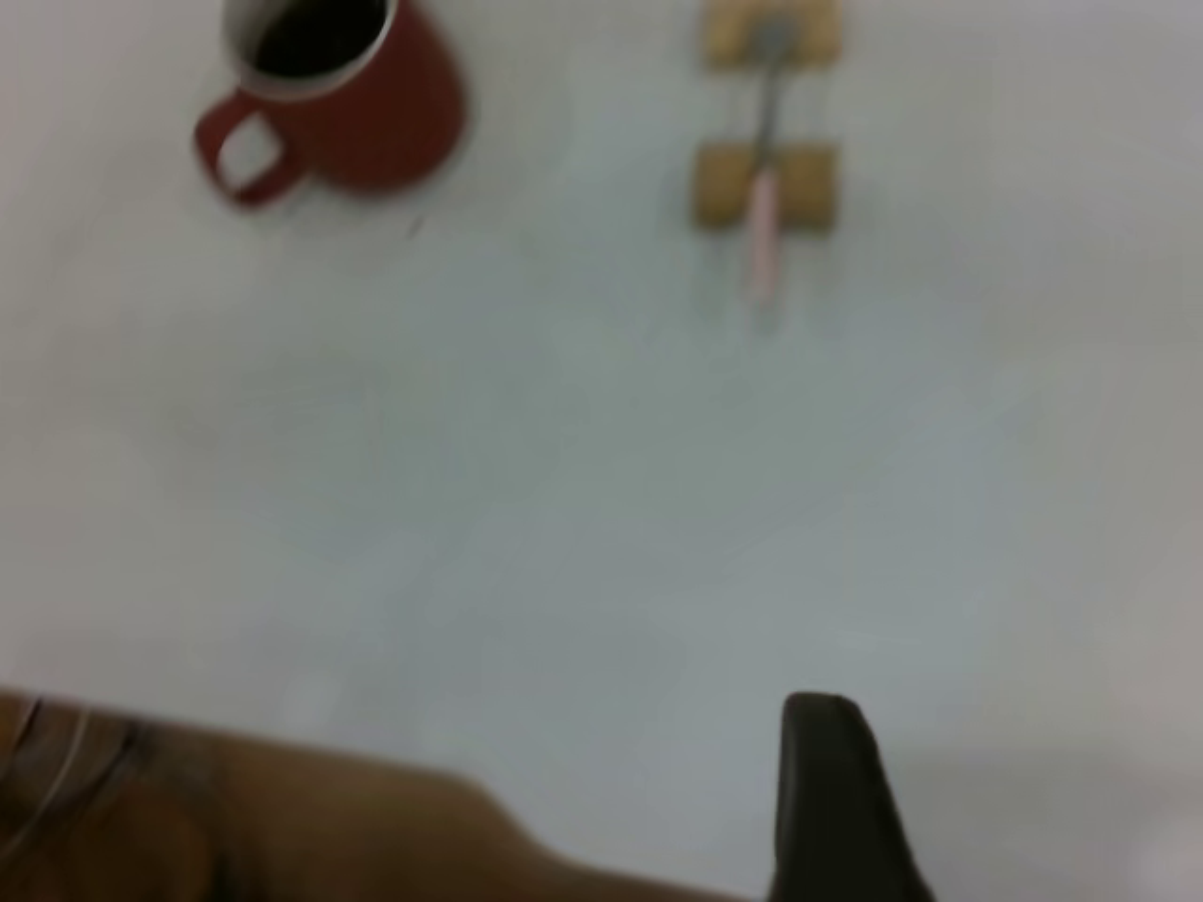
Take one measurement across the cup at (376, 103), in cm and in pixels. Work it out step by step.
Physical size ≈ 10.8 cm
Edge pixels: (220, 103), (465, 103)
Size in the image = 465 - 220 = 245 px
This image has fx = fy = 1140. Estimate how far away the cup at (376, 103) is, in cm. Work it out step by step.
Distance from the camera = focal length · physical size / size in the image = 1140 · 10.8 / 245 = 50.3 cm
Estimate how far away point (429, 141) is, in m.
0.511
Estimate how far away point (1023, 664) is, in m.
0.443
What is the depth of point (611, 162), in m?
0.528
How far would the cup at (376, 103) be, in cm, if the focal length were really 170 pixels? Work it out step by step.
Distance from the camera = focal length · physical size / size in the image = 170 · 10.8 / 245 = 7.5 cm
